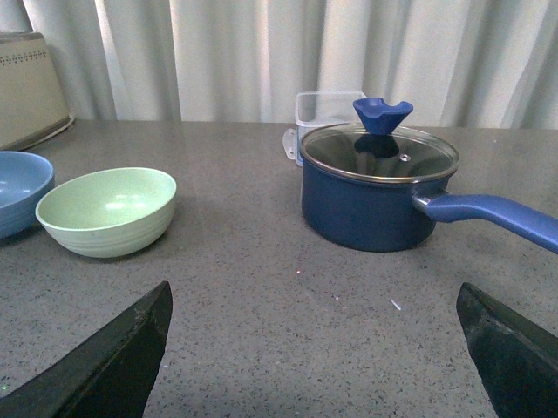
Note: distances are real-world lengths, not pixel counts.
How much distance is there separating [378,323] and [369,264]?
0.254 ft

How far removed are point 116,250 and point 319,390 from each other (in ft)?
0.737

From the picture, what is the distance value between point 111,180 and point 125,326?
381mm

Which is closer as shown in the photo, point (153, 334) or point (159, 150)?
point (153, 334)

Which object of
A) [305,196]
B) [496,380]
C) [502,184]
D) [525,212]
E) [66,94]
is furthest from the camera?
[66,94]

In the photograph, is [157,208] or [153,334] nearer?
[153,334]

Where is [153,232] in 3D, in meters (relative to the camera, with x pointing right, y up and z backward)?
(-0.127, -0.019, -0.347)

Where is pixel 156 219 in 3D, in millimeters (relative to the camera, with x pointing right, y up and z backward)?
(-121, -6, -341)

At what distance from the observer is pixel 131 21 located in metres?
0.685

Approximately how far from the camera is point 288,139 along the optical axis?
65.7 cm

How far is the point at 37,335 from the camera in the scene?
0.905 ft

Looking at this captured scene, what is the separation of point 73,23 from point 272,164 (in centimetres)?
53.4

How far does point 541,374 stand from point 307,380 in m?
0.193

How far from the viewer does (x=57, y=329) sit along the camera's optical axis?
281 mm

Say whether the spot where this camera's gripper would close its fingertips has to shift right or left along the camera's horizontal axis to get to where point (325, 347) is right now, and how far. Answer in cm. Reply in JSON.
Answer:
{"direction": "right", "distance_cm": 2.8}

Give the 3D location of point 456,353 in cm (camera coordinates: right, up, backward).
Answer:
(13.4, -10.6, -26.0)

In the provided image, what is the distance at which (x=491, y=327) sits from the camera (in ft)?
0.281

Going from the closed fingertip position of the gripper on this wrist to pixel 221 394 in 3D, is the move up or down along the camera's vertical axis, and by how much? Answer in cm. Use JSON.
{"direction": "down", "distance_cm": 10.0}

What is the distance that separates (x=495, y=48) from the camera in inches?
27.05

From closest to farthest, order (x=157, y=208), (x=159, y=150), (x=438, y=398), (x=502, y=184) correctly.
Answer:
1. (x=438, y=398)
2. (x=157, y=208)
3. (x=502, y=184)
4. (x=159, y=150)

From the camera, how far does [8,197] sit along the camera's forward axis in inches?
17.33

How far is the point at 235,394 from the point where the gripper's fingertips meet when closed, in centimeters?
17.1

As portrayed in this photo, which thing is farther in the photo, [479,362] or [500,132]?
[500,132]

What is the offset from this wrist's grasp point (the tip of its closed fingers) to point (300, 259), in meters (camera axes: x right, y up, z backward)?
(0.014, -0.025, -0.258)

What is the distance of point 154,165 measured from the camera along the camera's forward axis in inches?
22.64

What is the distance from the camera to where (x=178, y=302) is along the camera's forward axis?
306 mm

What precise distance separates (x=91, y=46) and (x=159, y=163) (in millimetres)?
366
